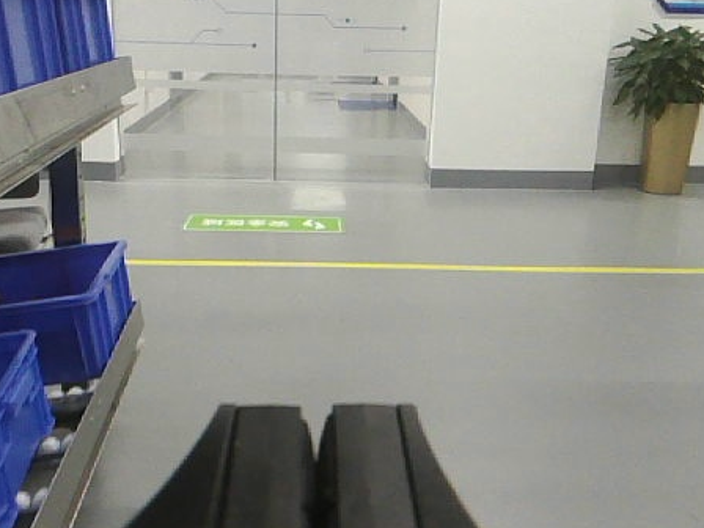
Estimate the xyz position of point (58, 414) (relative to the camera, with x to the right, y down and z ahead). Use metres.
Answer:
(-0.494, 0.253, 1.289)

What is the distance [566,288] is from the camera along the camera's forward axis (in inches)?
117.36

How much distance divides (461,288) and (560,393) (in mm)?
816

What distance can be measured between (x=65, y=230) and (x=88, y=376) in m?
0.431

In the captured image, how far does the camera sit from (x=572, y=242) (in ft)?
11.673

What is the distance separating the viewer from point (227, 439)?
0.110 metres

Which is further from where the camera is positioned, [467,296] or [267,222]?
[267,222]

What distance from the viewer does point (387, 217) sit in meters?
3.827

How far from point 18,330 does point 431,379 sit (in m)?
1.209

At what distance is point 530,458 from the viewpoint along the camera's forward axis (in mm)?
1863

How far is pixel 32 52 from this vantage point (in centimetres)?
100.9

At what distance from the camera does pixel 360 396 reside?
6.939 ft

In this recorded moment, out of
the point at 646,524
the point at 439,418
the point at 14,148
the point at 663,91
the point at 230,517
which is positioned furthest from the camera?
the point at 663,91

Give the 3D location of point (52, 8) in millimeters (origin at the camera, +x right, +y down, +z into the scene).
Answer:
(-439, -374, 1101)

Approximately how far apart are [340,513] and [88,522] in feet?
5.320

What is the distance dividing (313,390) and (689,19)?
11.899 feet

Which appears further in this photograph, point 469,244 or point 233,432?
point 469,244

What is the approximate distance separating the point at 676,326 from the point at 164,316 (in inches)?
67.31

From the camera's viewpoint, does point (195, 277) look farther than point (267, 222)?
No

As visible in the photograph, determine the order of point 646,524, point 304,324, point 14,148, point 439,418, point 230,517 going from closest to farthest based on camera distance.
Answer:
point 230,517
point 14,148
point 646,524
point 439,418
point 304,324

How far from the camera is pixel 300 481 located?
0.104 metres

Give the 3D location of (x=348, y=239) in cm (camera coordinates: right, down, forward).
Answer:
(-1.9, -10.8, 345.3)

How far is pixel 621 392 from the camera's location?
220.6cm
